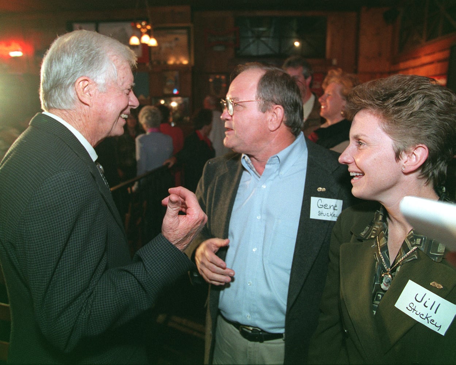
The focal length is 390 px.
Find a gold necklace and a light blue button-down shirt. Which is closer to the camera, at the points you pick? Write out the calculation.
Gold necklace: pixel (388, 269), depth ~ 82.4 cm
Light blue button-down shirt: pixel (264, 239), depth ~ 101.7 cm
Depths: 82.4 < 101.7
Closer: gold necklace
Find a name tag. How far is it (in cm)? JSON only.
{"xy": [325, 208], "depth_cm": 101.0}
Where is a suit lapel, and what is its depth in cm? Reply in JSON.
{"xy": [310, 227], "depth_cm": 99.9}
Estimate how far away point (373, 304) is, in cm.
82.7
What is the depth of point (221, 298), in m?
1.06
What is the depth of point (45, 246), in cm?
69.6
